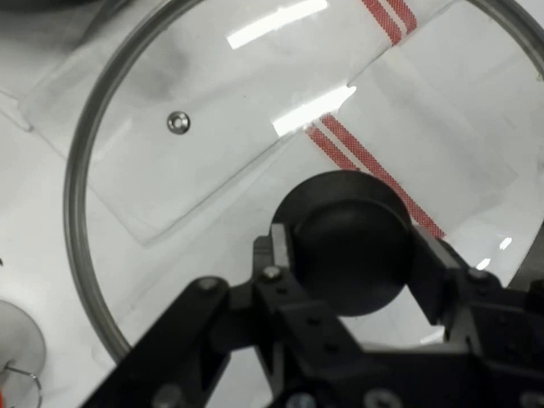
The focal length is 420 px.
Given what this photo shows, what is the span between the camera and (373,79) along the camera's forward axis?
32.2cm

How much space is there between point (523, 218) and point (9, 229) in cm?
41.2

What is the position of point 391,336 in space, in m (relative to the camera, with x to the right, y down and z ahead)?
(0.101, 0.112, 0.352)

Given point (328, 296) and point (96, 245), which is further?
point (96, 245)

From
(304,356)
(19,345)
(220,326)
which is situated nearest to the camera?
(304,356)

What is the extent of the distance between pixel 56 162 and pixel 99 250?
0.074 meters

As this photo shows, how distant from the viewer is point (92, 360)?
1.106 ft

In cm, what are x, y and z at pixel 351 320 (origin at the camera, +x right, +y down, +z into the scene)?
(6.6, 9.8, 34.8)

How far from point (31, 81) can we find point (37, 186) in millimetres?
78

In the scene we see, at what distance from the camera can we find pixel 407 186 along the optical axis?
13.17 inches

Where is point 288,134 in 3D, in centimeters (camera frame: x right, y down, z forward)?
(1.3, -5.4, 32.4)

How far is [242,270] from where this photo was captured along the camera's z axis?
1.098ft

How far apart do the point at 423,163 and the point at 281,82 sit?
12.9 centimetres

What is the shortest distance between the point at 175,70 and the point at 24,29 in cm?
11.0

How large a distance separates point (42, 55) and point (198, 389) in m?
0.296

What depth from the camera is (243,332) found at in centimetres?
11.7

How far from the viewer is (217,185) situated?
1.065 ft

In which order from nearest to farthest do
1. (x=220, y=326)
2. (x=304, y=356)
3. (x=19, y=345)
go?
1. (x=304, y=356)
2. (x=220, y=326)
3. (x=19, y=345)

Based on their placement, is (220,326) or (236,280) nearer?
(220,326)

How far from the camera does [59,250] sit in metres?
0.325

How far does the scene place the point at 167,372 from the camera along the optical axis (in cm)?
8.6

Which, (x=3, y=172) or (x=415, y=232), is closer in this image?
(x=415, y=232)

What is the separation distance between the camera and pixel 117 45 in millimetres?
307
